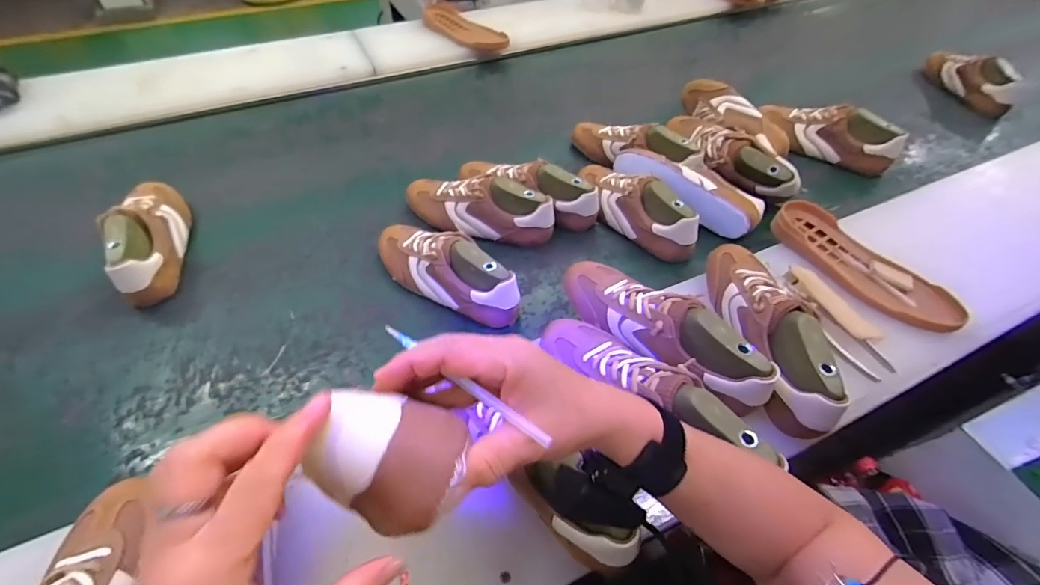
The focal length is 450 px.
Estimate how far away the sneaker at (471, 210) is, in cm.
76.7
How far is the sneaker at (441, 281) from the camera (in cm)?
66.3
